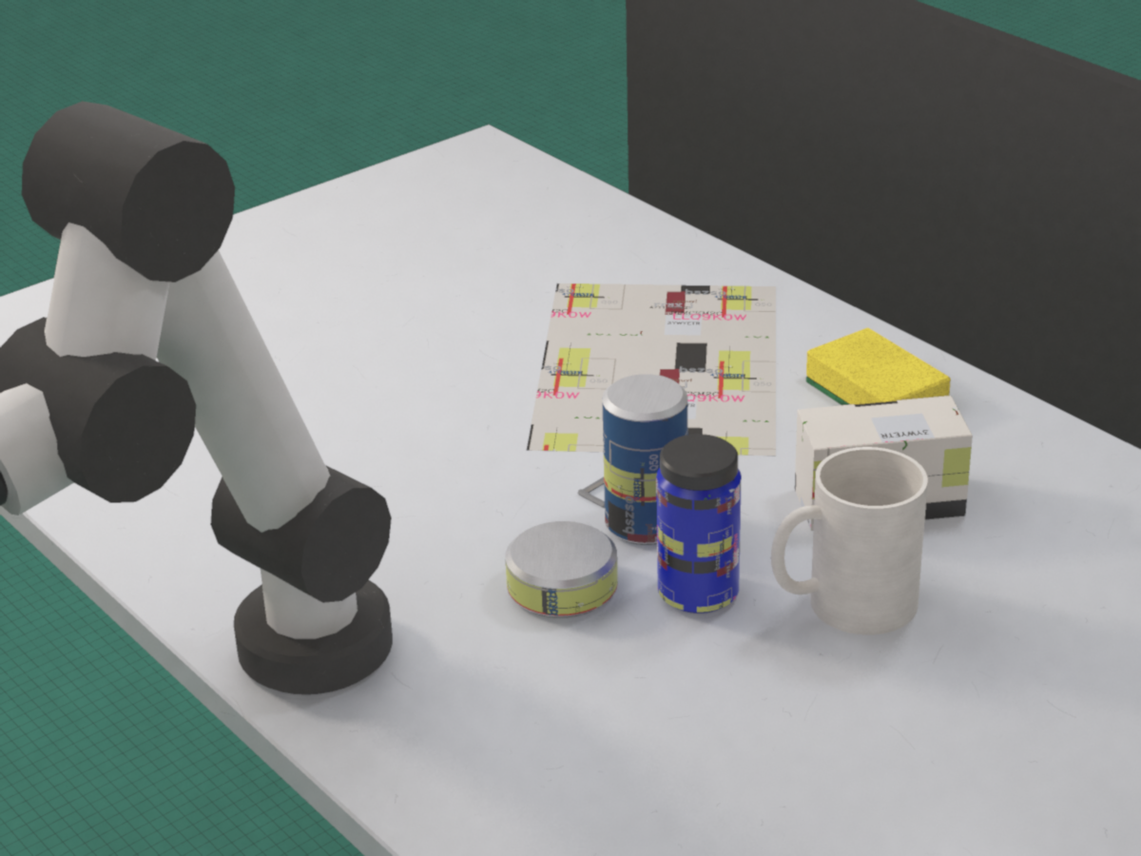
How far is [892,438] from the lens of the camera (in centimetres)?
163.9

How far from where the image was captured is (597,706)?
4.909 feet

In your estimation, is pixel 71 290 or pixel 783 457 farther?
pixel 783 457

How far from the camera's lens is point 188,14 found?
4.852 m

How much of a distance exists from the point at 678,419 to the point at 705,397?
9.56 inches

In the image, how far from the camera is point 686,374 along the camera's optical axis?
1.881 metres

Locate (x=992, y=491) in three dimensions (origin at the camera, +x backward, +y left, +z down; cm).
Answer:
(-171.2, -34.2, 5.1)

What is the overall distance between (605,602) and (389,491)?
241 mm

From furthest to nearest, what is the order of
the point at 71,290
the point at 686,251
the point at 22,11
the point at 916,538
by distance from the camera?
the point at 22,11 > the point at 686,251 > the point at 916,538 > the point at 71,290

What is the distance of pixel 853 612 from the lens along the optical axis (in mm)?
1549

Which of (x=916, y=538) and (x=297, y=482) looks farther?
(x=916, y=538)

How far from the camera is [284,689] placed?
151.1cm

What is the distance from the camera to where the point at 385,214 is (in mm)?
2168

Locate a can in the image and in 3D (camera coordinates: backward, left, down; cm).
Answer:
(637,450), at (-161.0, -5.1, 1.7)

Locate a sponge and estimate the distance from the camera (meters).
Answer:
(871, 371), 1.812 meters

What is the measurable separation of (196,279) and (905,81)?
1.030 m

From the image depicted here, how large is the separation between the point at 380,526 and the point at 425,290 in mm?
569

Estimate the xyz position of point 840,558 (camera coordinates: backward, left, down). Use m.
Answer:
(-1.530, -0.195, 0.095)

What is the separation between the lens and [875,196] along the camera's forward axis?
2214mm
